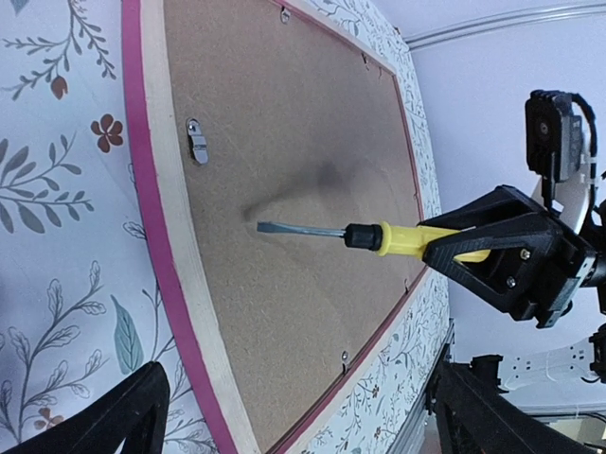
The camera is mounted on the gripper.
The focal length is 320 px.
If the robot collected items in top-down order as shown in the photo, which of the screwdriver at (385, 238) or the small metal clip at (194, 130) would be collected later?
The screwdriver.
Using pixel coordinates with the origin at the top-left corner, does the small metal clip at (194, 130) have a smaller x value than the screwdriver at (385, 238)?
Yes.
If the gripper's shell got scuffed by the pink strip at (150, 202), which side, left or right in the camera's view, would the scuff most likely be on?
Left.
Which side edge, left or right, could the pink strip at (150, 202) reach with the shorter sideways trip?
Left.
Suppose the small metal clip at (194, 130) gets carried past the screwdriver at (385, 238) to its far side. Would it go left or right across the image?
Right.
